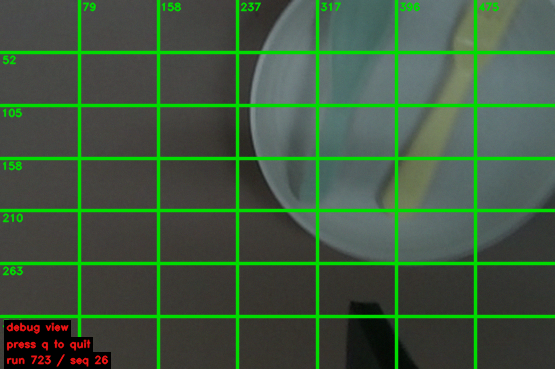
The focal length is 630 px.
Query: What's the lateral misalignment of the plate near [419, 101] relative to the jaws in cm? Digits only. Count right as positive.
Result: 14.8
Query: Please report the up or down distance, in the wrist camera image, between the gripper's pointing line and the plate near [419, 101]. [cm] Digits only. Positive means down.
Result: -3.9
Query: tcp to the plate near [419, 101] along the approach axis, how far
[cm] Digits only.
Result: 24.2
